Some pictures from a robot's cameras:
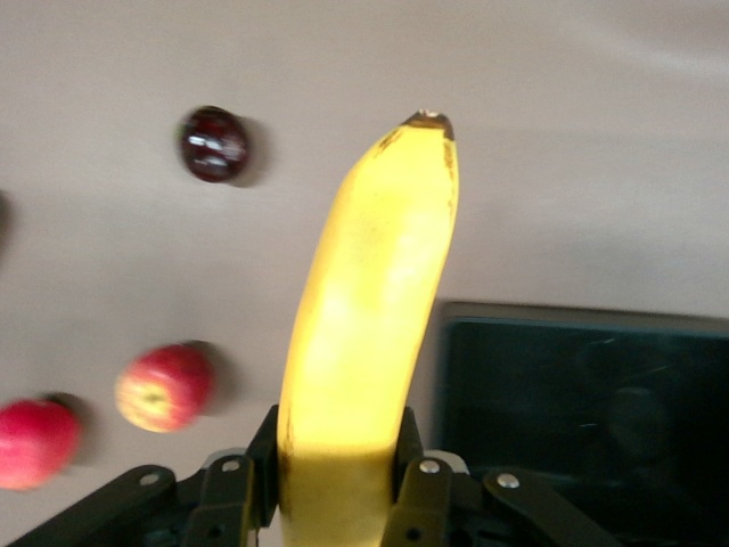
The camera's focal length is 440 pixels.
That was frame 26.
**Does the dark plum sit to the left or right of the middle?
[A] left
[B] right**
[A] left

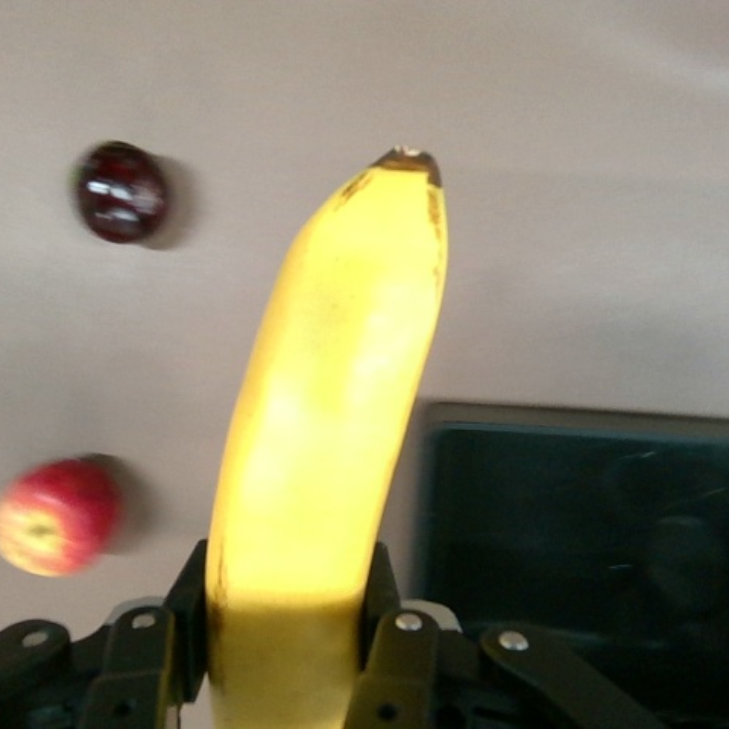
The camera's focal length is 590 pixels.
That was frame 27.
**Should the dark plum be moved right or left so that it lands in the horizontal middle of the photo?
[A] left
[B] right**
[B] right

